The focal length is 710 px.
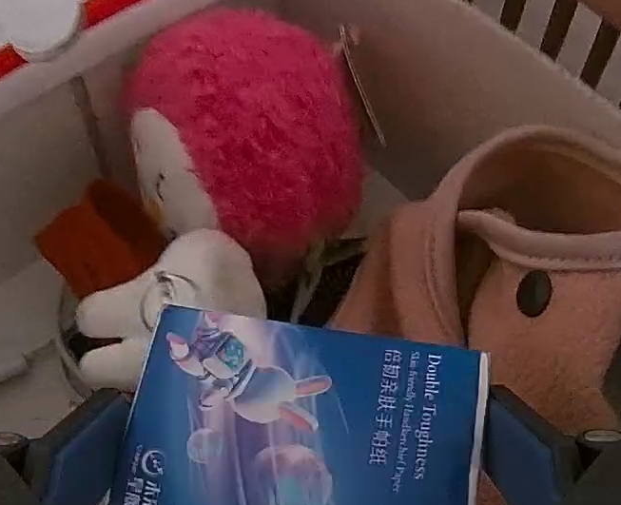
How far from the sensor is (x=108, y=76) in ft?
0.831

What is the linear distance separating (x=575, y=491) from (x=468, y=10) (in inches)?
6.95

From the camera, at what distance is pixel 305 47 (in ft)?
0.753

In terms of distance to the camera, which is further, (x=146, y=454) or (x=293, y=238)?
(x=293, y=238)

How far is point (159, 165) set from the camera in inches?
9.01

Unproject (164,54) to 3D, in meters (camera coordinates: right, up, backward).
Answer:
(-0.048, 0.065, -0.225)

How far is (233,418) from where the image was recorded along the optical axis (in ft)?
0.433

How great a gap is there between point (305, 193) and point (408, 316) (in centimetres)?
4.8

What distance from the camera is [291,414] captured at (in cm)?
13.3

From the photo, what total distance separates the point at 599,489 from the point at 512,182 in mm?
149

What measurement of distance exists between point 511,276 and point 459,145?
0.086 m

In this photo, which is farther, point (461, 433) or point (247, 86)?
point (247, 86)

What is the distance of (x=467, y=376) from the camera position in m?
0.137

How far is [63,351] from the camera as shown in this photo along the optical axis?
0.264 metres

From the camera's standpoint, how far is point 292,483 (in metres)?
0.127

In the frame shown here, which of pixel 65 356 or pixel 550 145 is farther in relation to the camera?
pixel 65 356

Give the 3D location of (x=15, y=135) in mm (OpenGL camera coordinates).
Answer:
(-108, 42, -242)

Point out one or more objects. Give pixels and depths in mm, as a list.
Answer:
- folded pink garment [537, 262]: 177 mm
- open cardboard box [499, 43]: 216 mm
- blue tissue packet [303, 442]: 130 mm
- orange cloth [100, 234]: 234 mm
- pink plush toy [247, 128]: 208 mm
